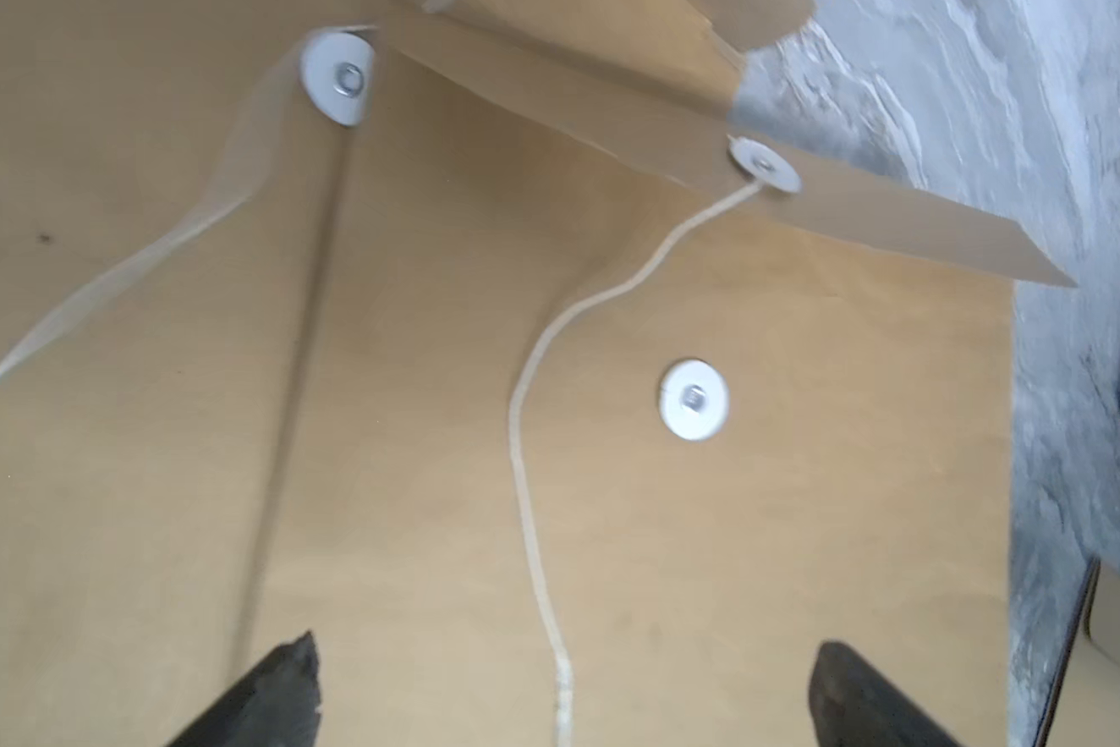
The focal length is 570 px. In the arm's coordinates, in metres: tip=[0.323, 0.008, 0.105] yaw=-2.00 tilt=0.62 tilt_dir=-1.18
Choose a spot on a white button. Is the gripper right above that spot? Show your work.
White button: at (692, 400)
Going straight down, the gripper lands at: (435, 519)
Offset right in the image ~ 0.097 m
Offset up in the image ~ 0.031 m
Image right, in the arm's axes = (cos(yaw), sin(yaw)) = (cos(-2.00), sin(-2.00)) = (-0.416, -0.909)
Image up, in the arm's axes = (-sin(yaw), cos(yaw)) = (0.909, -0.416)
Move = offset right * image right + offset up * image up = 0.097 * (-0.416, -0.909) + 0.031 * (0.909, -0.416) = (-0.012, -0.101) m
New position = tip + move = (0.323, 0.008) + (-0.012, -0.101) = (0.311, -0.093) m
Distance to move = sqrt((-0.012)**2 + (-0.101)**2) = 0.102 m
Lined up (within 0.02 m)? 0.102 >= 0.02, so no
